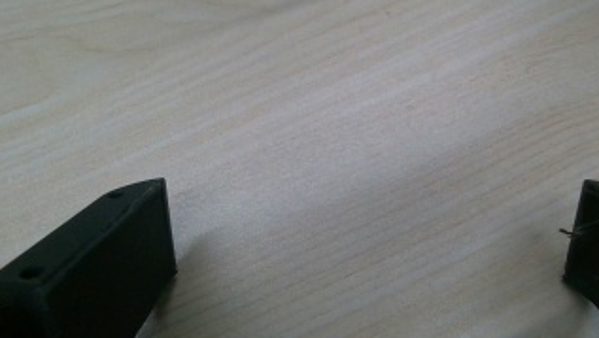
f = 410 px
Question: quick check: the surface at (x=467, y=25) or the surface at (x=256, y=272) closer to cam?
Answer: the surface at (x=256, y=272)

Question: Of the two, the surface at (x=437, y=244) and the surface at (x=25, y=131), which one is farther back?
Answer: the surface at (x=25, y=131)

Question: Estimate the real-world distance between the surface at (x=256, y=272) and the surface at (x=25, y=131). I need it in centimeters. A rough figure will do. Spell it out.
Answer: eight centimetres

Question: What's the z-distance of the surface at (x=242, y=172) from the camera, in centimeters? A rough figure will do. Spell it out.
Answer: eleven centimetres

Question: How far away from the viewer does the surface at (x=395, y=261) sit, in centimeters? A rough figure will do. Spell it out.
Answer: ten centimetres

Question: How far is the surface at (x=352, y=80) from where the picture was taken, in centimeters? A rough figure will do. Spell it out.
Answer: twelve centimetres

